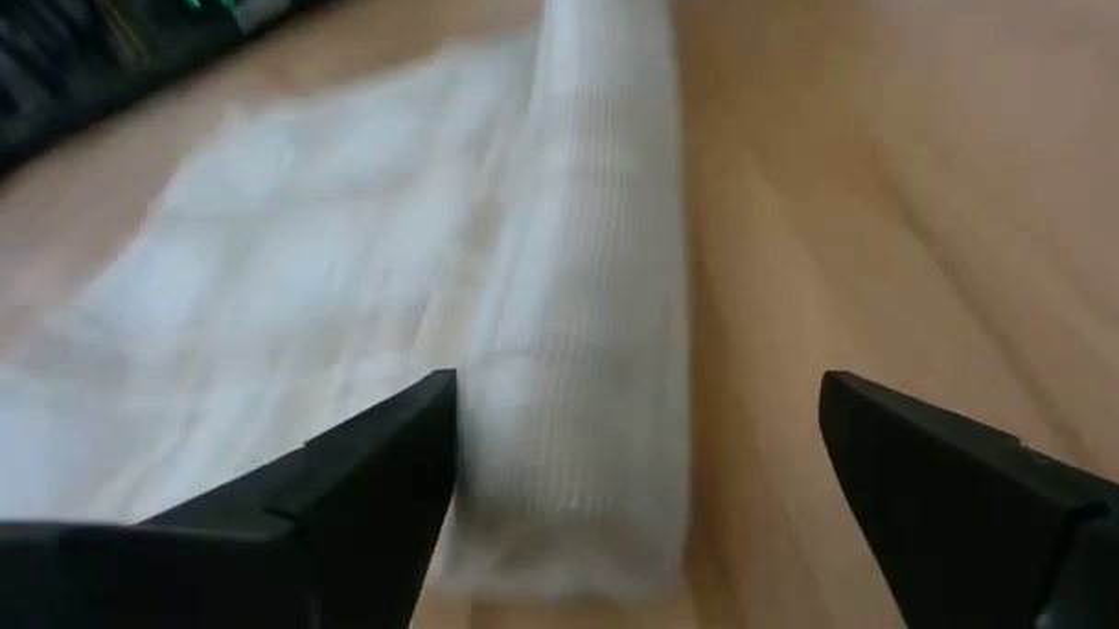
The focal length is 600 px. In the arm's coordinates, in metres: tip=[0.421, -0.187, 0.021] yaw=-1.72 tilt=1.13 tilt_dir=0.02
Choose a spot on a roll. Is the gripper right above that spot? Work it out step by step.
Roll: at (580, 409)
Where the gripper would land: (686, 476)
Error right in the picture: about -0.010 m
Error up in the picture: about -0.002 m
Picture right, in the arm's axes = (cos(yaw), sin(yaw)) = (cos(-1.72), sin(-1.72)) = (-0.149, -0.989)
Picture up, in the arm's axes = (-sin(yaw), cos(yaw)) = (0.989, -0.149)
Move = error right * picture right + error up * picture up = -0.010 * (-0.149, -0.989) + (-0.002) * (0.989, -0.149) = (0.000, 0.010) m
New position = tip + move = (0.421, -0.187) + (0.000, 0.010) = (0.421, -0.177) m
Distance to move = sqrt(0.000^2 + 0.010^2) = 0.010 m
Lined up (within 0.02 m)? 0.010 < 0.02, so yes
